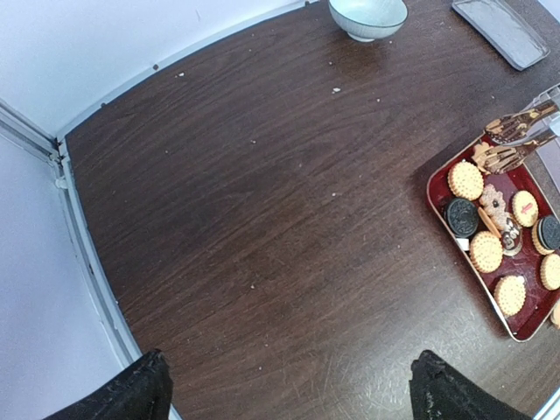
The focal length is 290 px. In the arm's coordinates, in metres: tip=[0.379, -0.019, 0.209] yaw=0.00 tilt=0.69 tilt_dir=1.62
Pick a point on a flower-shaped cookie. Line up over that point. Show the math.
Flower-shaped cookie: at (493, 201)
Where the gripper would land: (298, 322)
Error right in the image ≈ 0.240 m
Error up in the image ≈ 0.127 m
Image right, in the arm's axes = (cos(yaw), sin(yaw)) = (cos(0.00), sin(0.00)) = (1.000, 0.000)
Image up, in the arm's axes = (-sin(yaw), cos(yaw)) = (0.000, 1.000)
Move = error right * image right + error up * image up = 0.240 * (1.000, 0.000) + 0.127 * (0.000, 1.000) = (0.240, 0.127) m
Goal = tip + move = (0.379, -0.019) + (0.240, 0.127) = (0.619, 0.108) m
Length of the move = sqrt(0.240^2 + 0.127^2) = 0.272 m
Lined up before moving (within 0.02 m)? 0.272 >= 0.02, so no
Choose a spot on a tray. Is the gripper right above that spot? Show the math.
Tray: at (521, 325)
Where the gripper would land: (298, 322)
Error right in the image ≈ 0.284 m
Error up in the image ≈ -0.030 m
Image right, in the arm's axes = (cos(yaw), sin(yaw)) = (cos(0.00), sin(0.00)) = (1.000, 0.000)
Image up, in the arm's axes = (-sin(yaw), cos(yaw)) = (0.000, 1.000)
Move = error right * image right + error up * image up = 0.284 * (1.000, 0.000) + (-0.030) * (0.000, 1.000) = (0.284, -0.030) m
Goal = tip + move = (0.379, -0.019) + (0.284, -0.030) = (0.663, -0.049) m
Length of the move = sqrt(0.284^2 + (-0.030)^2) = 0.286 m
Lined up (within 0.02 m)? 0.286 >= 0.02, so no
